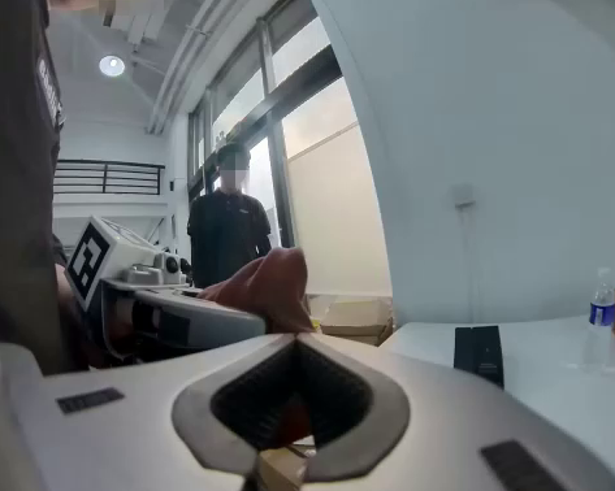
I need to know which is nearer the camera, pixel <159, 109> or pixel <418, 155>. pixel <418, 155>
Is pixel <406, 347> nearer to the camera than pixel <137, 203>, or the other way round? pixel <406, 347>
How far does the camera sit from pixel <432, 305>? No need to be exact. 0.78 m
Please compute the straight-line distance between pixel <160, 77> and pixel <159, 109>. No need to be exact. 0.73 m
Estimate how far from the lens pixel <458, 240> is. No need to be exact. 0.71 m
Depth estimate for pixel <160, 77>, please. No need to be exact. 2.40 m
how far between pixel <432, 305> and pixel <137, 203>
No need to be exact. 4.77 m
